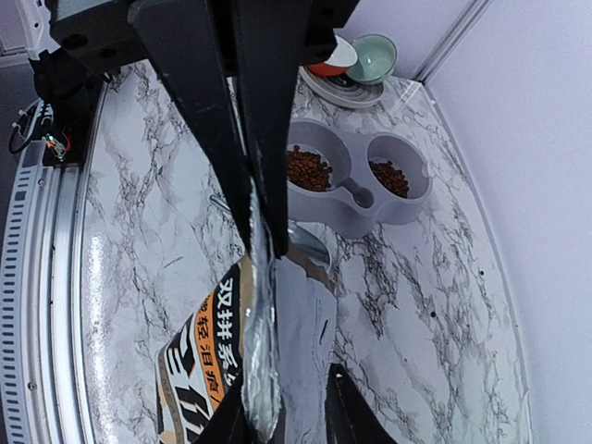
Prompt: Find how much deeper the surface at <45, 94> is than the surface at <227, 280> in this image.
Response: 7.5 in.

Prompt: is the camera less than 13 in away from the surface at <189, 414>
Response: Yep.

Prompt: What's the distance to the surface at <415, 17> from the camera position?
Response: 22.8 in.

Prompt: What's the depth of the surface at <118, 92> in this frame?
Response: 17.9 in.

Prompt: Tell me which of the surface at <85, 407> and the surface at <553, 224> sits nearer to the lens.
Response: The surface at <85, 407>.

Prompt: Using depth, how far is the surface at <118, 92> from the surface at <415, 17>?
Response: 25.0 in.

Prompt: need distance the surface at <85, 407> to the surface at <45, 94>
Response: 15.5 in.

